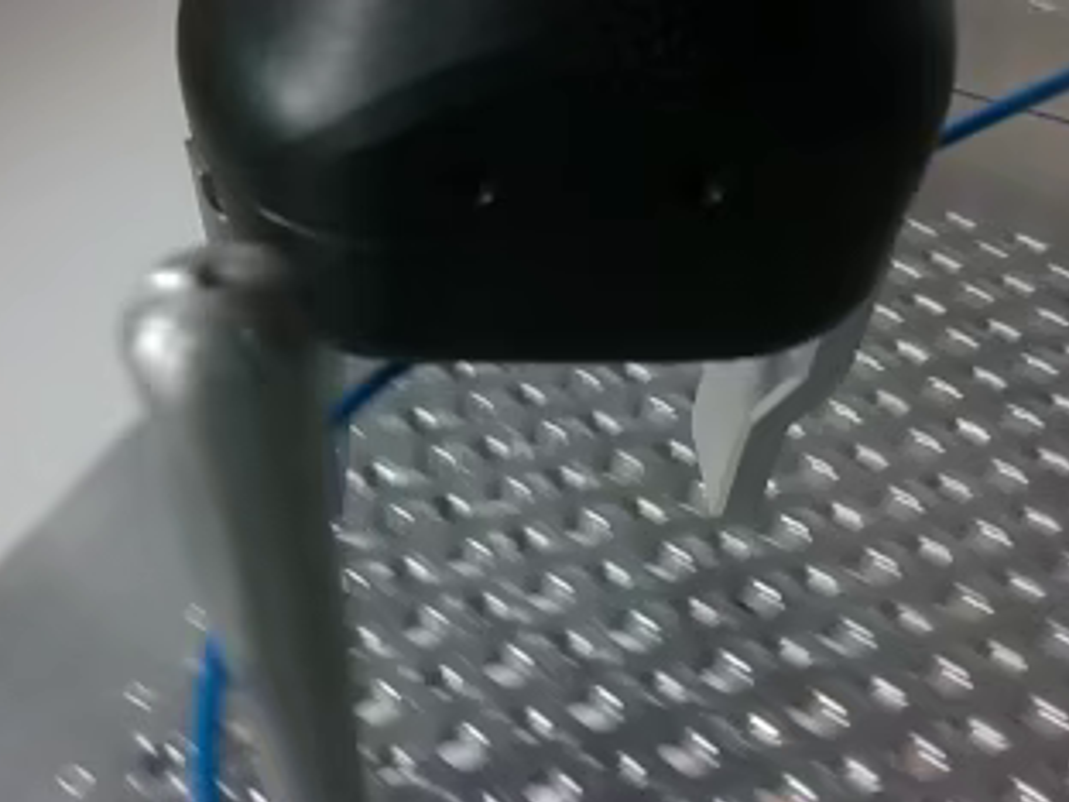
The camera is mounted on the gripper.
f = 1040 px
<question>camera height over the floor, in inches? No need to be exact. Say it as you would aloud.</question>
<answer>eight inches</answer>
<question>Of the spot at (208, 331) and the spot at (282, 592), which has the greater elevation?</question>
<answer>the spot at (208, 331)</answer>
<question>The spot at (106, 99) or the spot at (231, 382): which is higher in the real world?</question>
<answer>the spot at (231, 382)</answer>
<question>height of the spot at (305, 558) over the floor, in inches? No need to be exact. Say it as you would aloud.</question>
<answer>five inches</answer>
